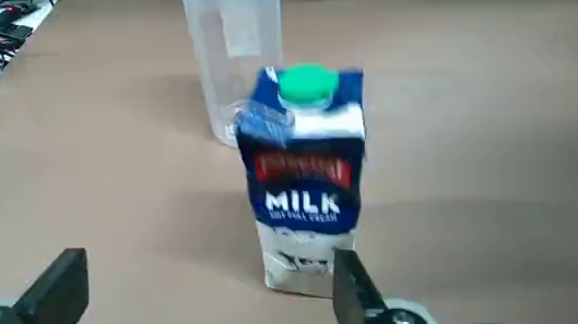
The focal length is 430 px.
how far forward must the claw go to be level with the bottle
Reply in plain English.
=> Close to 24.1 centimetres.
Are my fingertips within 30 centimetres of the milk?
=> yes
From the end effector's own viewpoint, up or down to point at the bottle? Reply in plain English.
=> Looks like up.
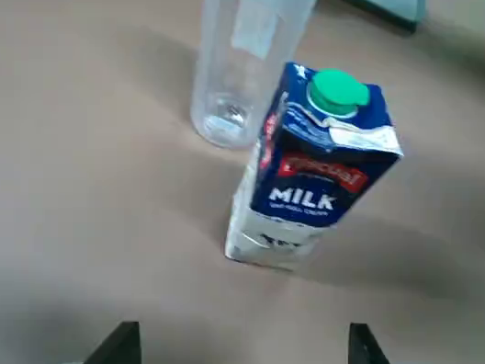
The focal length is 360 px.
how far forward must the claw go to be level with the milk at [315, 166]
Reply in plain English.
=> Close to 6.5 centimetres.
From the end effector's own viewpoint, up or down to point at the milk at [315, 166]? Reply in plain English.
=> Looks like up.
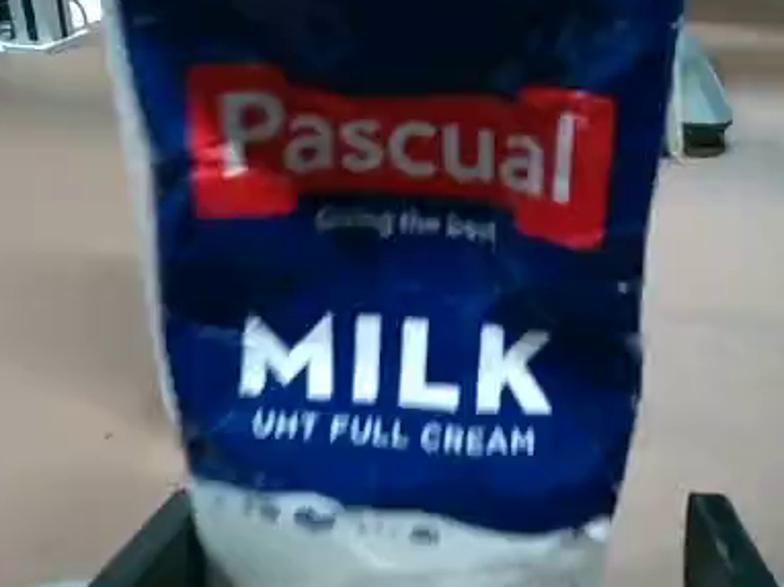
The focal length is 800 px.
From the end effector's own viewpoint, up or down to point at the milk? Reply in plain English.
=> Looks like up.
